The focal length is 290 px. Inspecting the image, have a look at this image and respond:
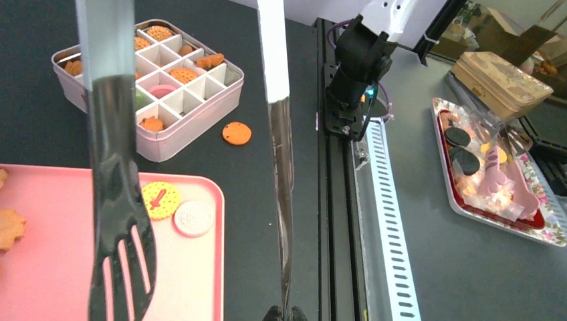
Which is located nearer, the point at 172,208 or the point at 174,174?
the point at 172,208

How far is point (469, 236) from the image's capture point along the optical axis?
0.44 m

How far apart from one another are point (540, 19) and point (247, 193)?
3258mm

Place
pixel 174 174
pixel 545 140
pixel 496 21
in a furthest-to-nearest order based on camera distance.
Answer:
pixel 496 21 > pixel 545 140 > pixel 174 174

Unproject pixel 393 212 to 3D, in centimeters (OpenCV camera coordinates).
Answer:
(15.8, 7.3, 42.7)

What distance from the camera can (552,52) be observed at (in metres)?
2.70

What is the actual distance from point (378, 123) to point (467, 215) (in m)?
0.21

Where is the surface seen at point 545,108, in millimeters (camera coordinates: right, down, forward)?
(2506, -527, 2774)

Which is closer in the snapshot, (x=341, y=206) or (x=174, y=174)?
(x=174, y=174)

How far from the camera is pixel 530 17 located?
2482mm

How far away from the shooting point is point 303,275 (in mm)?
338

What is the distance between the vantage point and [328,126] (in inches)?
19.21

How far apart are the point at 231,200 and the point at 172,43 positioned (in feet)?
0.89

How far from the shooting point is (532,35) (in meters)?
2.52

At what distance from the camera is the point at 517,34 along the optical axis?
2548mm

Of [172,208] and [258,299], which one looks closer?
[258,299]

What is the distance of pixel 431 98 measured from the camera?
65.8cm

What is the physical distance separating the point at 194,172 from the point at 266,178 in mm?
96

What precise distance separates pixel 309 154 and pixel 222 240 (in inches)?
7.78

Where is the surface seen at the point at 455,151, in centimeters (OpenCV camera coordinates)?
(29.9, -2.0, 51.1)

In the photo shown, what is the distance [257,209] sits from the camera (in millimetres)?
371

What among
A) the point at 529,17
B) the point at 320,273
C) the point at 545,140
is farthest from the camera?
the point at 529,17

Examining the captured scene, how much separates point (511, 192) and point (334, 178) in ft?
0.96
